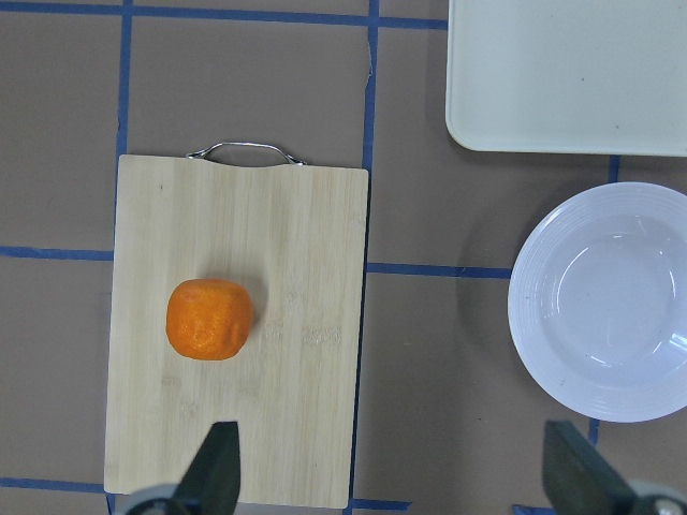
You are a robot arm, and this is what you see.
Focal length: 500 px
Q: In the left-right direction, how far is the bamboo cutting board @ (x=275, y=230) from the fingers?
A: left by 3.3 in
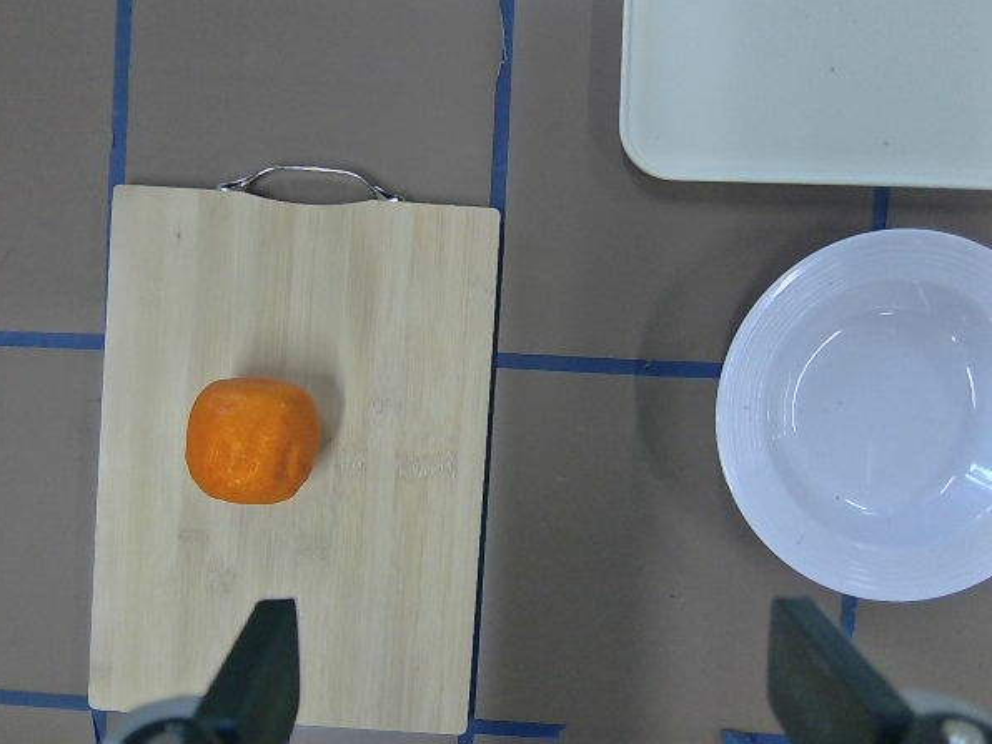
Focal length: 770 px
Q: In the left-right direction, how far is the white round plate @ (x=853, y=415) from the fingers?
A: right by 9.0 in
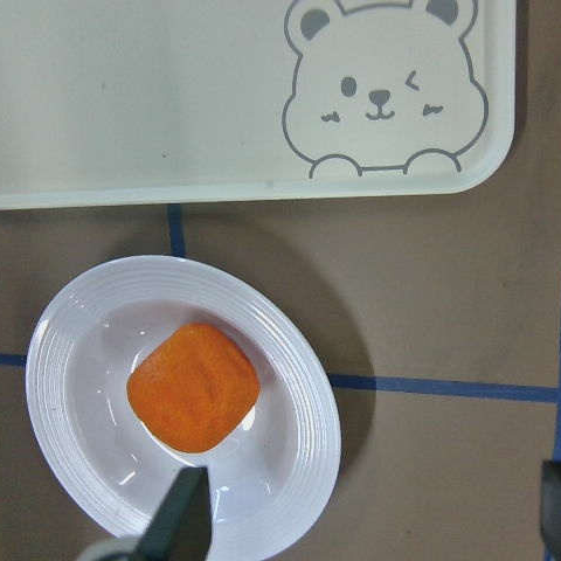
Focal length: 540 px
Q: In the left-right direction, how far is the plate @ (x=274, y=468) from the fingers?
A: left by 2.0 in
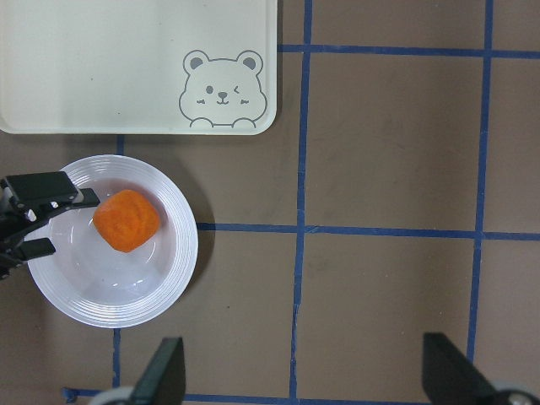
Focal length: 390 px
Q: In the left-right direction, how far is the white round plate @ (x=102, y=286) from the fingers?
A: left by 9.4 in
